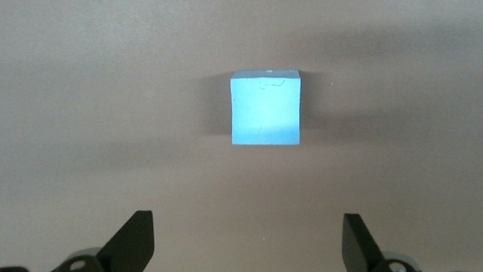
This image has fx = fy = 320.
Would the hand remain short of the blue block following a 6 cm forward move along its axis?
yes
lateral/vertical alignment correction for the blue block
0.7 cm to the right / 6.4 cm up
